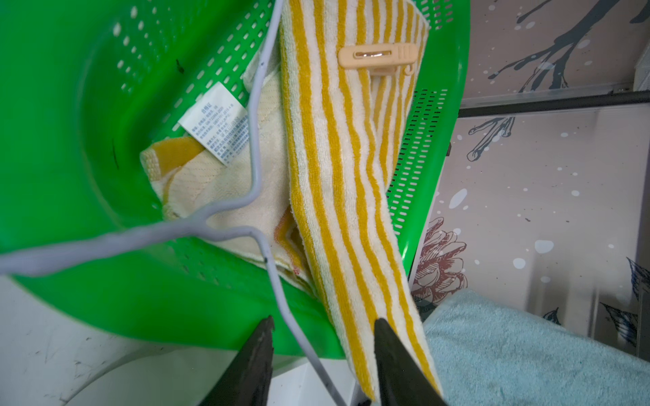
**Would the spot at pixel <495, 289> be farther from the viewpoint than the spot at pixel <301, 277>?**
Yes.

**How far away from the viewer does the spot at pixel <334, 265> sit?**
6.1 inches.

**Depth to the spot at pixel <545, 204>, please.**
21.3 inches.

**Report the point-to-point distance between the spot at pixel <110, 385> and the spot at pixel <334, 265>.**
5.7 inches.

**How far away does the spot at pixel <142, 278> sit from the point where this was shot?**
2.8 inches.

